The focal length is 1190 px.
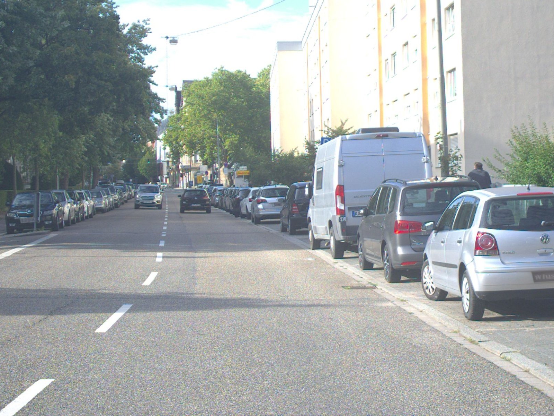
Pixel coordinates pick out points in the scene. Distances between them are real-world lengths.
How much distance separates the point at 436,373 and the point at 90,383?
110 inches

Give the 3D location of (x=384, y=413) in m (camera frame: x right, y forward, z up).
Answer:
(0.73, 8.01, -1.38)

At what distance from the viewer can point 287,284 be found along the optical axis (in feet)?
60.6

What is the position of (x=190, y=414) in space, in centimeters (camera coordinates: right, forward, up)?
(-58, 797, -138)

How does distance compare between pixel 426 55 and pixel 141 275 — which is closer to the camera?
pixel 141 275

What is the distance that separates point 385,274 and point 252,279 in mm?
2456

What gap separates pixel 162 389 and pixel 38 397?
95cm

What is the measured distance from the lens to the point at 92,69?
2088 inches

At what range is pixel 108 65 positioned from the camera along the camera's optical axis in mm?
53659

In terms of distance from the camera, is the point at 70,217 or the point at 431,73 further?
the point at 431,73

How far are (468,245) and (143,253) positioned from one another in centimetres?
1397

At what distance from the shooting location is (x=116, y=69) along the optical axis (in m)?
54.2

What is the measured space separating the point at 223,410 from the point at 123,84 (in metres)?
45.9

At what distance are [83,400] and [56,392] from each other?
374 millimetres

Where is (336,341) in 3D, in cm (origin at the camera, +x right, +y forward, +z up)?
(60, 1192, -133)

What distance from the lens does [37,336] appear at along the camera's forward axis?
39.0 ft

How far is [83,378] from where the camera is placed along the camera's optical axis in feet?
31.1

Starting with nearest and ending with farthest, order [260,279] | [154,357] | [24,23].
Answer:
[154,357] < [260,279] < [24,23]

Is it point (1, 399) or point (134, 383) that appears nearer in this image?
point (1, 399)

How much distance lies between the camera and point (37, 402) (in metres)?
8.32

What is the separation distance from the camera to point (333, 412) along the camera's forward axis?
8.21 metres

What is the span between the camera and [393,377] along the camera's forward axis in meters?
9.57

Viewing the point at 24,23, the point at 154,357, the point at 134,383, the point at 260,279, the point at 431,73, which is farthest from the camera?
the point at 431,73
